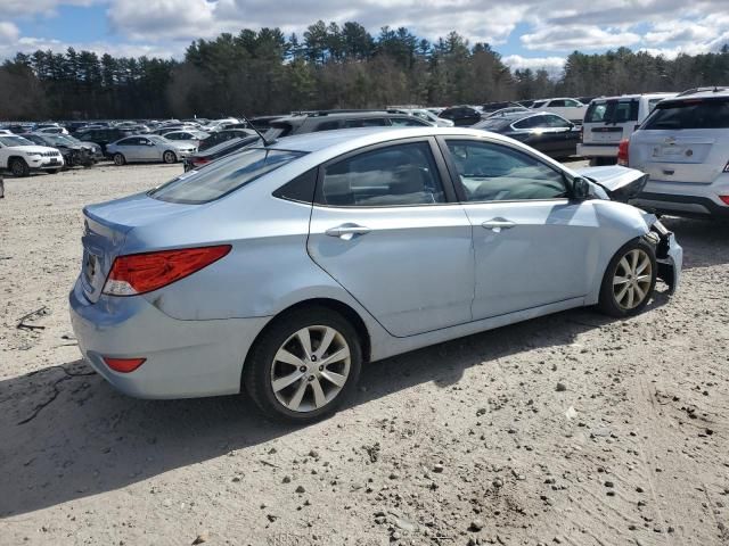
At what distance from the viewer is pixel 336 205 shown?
12.2 feet

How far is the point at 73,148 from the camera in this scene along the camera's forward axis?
87.9 feet

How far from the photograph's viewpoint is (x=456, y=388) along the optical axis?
408 cm

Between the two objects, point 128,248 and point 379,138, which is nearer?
point 128,248

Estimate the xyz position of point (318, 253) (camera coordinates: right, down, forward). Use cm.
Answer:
(-25, -11, 353)

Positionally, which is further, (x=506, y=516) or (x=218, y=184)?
(x=218, y=184)

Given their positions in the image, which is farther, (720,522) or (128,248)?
(128,248)

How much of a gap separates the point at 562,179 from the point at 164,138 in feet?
89.7

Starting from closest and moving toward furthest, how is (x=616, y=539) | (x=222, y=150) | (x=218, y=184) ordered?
(x=616, y=539) < (x=218, y=184) < (x=222, y=150)

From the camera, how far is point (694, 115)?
7.71 meters

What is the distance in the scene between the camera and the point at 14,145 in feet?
75.2

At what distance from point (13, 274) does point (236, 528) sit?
5.86m

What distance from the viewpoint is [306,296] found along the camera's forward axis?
3457mm

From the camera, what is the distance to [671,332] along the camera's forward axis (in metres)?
4.86

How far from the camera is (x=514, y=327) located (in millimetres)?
5105

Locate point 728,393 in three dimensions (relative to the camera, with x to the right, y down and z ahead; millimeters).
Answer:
(2217, 732, 3889)

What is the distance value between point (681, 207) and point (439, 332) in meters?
4.86

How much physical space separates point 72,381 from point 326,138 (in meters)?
2.39

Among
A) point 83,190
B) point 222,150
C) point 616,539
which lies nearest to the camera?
point 616,539

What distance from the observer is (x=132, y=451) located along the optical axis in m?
3.49

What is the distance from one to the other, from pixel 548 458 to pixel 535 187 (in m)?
2.12

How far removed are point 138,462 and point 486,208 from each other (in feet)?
8.61

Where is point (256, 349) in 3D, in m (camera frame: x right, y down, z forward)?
(-0.58, 0.41, 3.42)
